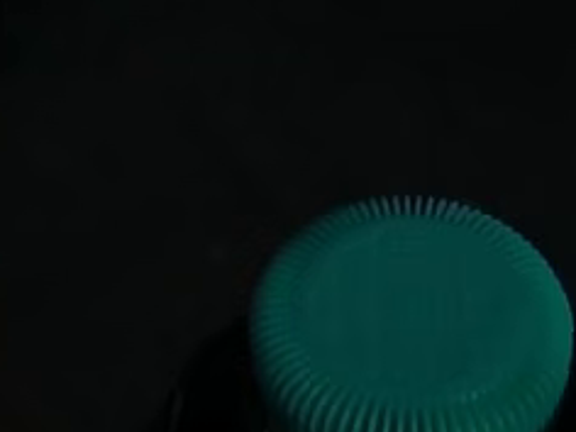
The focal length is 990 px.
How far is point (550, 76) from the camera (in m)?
0.589
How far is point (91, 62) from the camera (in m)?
0.542
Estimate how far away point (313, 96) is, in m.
0.569
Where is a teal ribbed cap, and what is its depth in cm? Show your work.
Location: (411, 323)
Opposite edges: (257, 366), (567, 366)
Size in pixels = 567 - 257 = 310 px
Physical size ≈ 2.5 cm
Depth = focal length × physical size / size in pixels = 990 × 2.5 / 310 = 8.0 cm
